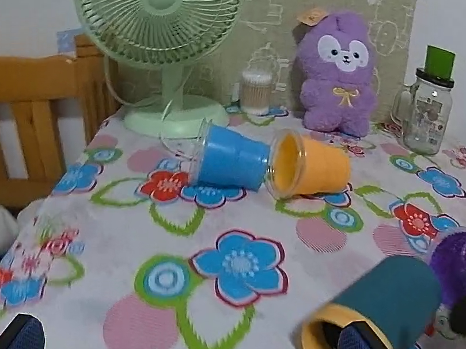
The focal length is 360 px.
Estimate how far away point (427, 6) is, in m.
0.481
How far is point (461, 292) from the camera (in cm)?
25.0
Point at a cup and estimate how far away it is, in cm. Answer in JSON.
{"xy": [305, 164], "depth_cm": 35.0}
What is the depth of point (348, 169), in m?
0.374
